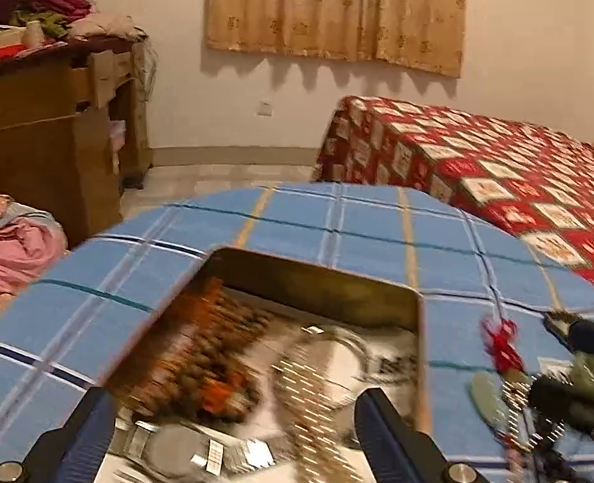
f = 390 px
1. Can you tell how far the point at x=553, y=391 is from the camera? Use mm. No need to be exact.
approximately 131 mm
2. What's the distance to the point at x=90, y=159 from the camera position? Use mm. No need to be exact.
approximately 1084 mm
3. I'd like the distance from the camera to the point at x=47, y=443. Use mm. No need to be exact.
approximately 68 mm
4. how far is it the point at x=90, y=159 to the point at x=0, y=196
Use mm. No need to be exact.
approximately 312 mm
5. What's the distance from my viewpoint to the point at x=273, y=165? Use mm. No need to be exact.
approximately 2321 mm
